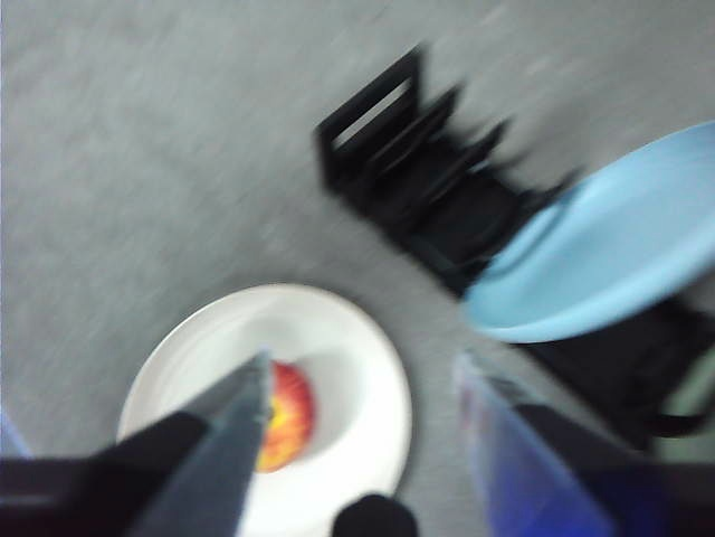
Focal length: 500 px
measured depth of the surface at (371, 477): 34.7 centimetres.
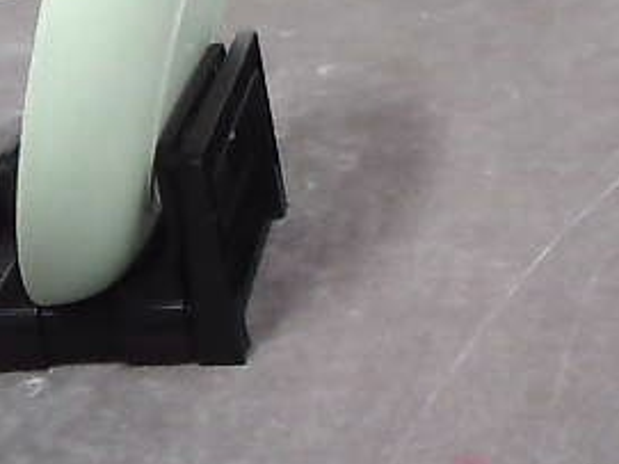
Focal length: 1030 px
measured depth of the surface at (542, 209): 42.3 centimetres.
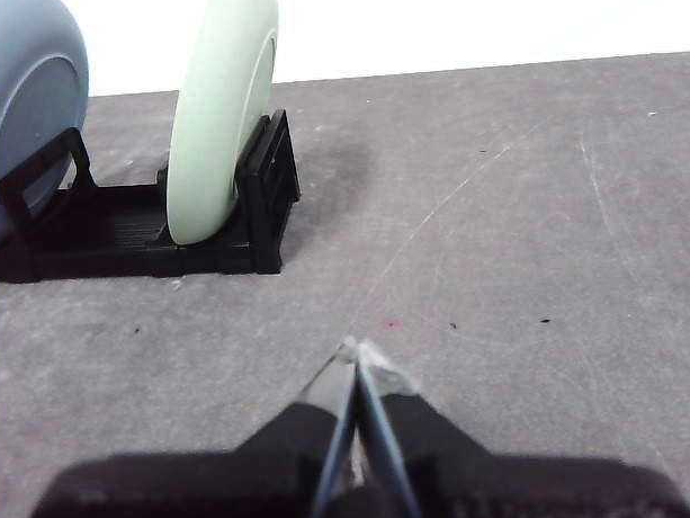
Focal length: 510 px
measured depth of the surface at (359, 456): 22.0 centimetres.
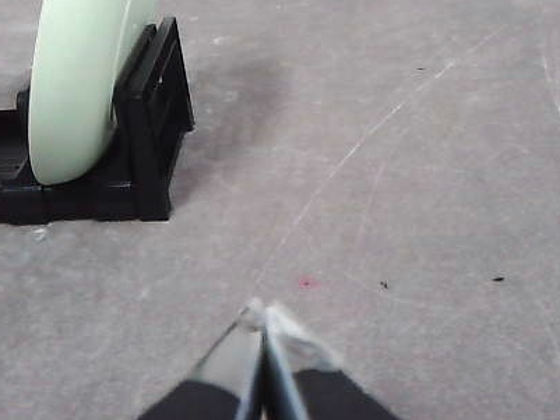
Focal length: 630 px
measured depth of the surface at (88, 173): 34.8 centimetres.
